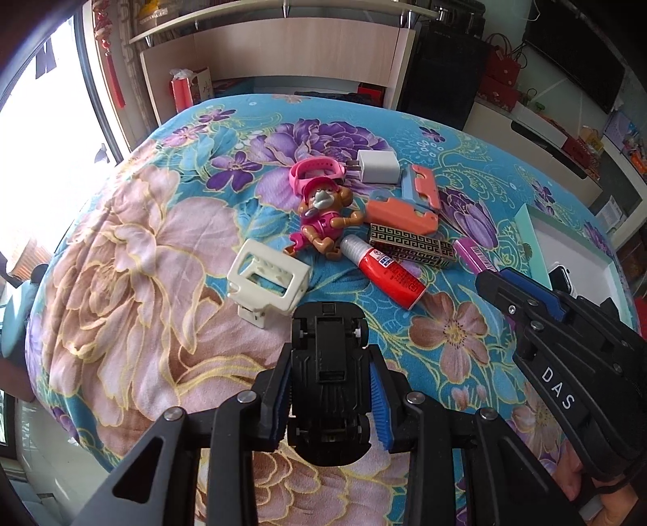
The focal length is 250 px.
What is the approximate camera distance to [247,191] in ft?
0.776

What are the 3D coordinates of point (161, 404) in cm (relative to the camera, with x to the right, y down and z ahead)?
(-12.3, 8.8, 13.6)

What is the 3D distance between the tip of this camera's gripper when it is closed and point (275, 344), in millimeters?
52

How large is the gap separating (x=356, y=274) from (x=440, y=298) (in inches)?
2.96

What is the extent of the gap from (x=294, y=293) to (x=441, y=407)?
11.3 cm

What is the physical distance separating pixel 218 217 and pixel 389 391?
0.211m

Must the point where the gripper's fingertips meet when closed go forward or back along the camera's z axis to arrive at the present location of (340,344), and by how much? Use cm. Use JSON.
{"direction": "back", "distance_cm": 2.6}

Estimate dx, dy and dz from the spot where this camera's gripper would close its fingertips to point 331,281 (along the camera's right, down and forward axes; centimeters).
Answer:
(0.2, -3.7, 6.2)

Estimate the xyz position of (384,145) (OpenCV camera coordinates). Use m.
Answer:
(0.079, -0.196, 0.302)

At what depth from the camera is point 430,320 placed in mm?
184

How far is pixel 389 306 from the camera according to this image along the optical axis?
0.186 metres

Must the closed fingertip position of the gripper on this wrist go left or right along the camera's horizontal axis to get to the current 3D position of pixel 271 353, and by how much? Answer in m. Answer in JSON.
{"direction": "left", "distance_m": 0.039}

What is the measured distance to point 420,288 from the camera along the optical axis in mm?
175

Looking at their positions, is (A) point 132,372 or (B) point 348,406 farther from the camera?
(A) point 132,372

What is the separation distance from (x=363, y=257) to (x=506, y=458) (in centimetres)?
16.2

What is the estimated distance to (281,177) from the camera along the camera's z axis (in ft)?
0.823

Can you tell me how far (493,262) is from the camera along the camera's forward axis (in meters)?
0.220

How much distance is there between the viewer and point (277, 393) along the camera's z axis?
80 millimetres

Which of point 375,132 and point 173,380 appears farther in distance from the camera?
point 375,132

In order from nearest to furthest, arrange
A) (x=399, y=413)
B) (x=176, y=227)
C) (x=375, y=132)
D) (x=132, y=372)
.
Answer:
1. (x=399, y=413)
2. (x=132, y=372)
3. (x=176, y=227)
4. (x=375, y=132)

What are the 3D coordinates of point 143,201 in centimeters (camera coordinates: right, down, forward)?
(-21.1, -9.6, 21.4)

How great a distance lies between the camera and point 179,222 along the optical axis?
0.680ft

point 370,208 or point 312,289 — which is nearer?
point 312,289

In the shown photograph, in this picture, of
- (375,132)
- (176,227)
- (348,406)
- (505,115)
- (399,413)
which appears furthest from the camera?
(505,115)

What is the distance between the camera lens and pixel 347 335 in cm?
10.8

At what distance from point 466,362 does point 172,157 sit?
40.8cm

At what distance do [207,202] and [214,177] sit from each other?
0.135 feet
